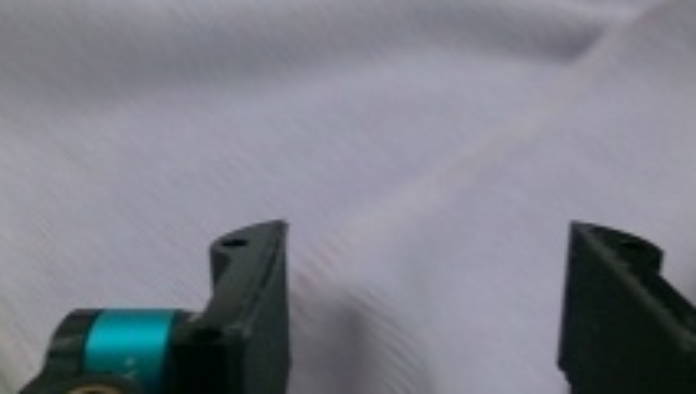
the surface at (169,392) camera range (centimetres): 7.4
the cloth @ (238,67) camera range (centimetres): 21.9
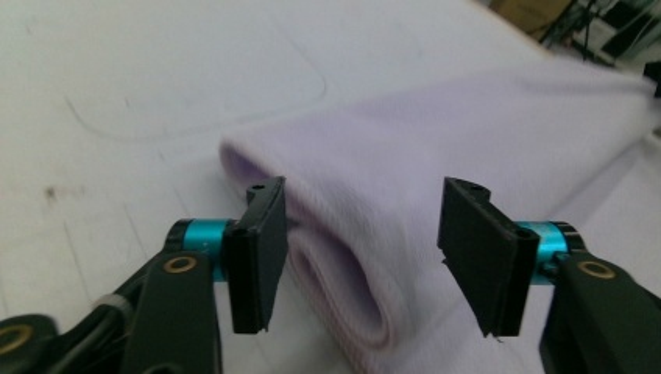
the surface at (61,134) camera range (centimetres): 14.5
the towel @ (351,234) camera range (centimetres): 11.3
